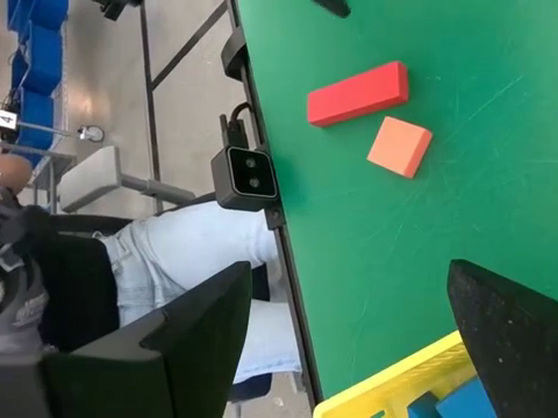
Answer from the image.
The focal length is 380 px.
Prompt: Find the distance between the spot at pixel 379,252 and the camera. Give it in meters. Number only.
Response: 0.253

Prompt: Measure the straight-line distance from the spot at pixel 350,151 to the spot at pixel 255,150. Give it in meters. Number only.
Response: 0.107

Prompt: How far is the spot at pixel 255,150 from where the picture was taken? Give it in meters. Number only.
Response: 0.354

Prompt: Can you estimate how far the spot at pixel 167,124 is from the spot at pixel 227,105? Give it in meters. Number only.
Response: 0.586

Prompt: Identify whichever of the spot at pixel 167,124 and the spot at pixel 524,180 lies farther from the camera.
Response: spot at pixel 167,124

